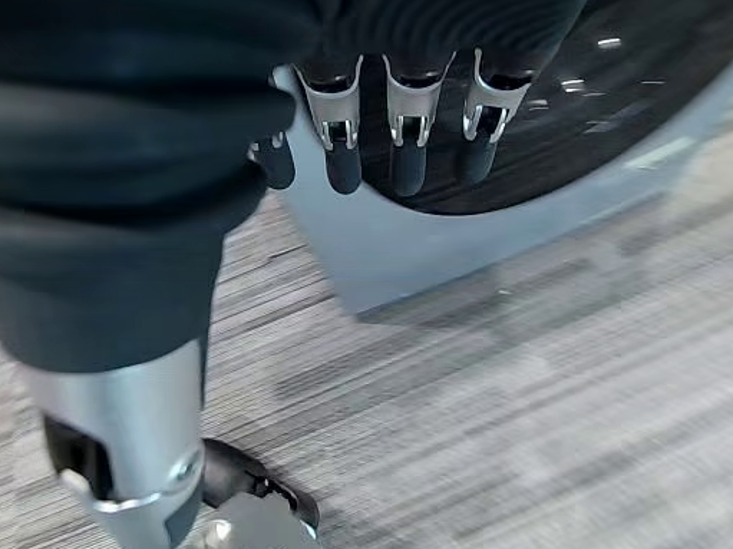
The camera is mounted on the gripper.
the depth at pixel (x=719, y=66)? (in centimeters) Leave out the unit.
43.8
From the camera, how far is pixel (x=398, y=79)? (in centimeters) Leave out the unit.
12.6
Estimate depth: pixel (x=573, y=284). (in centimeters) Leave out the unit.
69.0
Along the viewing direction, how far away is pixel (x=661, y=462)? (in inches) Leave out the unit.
22.7
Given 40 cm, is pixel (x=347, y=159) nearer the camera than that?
yep
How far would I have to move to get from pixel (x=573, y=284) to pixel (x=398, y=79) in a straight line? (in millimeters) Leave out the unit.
646
